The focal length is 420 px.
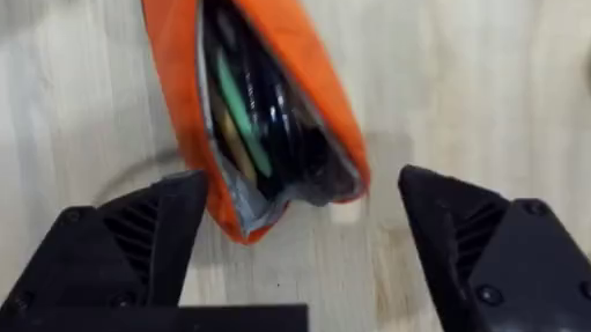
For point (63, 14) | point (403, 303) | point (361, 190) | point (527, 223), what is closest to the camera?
point (527, 223)

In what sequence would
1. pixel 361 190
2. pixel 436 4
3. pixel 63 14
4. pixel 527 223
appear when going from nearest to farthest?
1. pixel 527 223
2. pixel 361 190
3. pixel 63 14
4. pixel 436 4

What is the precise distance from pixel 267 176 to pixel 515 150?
19.9 centimetres

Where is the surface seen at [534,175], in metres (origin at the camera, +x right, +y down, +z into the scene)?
(0.192, 0.007, 0.337)

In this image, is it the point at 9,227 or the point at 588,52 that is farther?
the point at 588,52

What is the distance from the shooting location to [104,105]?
30.1 cm

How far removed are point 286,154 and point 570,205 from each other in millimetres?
243

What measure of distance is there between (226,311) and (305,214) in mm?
226

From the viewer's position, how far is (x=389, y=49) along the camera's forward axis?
31.3 centimetres

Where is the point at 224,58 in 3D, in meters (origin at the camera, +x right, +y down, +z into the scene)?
(-0.044, -0.067, 0.262)

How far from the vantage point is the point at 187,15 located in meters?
0.214

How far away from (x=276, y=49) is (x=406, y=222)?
7.32 inches

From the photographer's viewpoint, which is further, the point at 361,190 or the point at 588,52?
the point at 588,52

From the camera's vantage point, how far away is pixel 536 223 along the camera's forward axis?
129 mm

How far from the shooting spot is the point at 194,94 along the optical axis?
22.4cm

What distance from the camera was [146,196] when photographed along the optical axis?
0.159 metres

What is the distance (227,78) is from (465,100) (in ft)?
0.603

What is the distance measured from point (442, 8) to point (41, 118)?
30.2cm

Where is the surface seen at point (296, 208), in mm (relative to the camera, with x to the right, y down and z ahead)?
(1, 32, 323)

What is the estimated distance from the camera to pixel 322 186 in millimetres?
266

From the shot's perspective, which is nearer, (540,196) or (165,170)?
(165,170)

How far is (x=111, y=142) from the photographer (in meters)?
0.305

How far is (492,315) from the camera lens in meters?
0.104
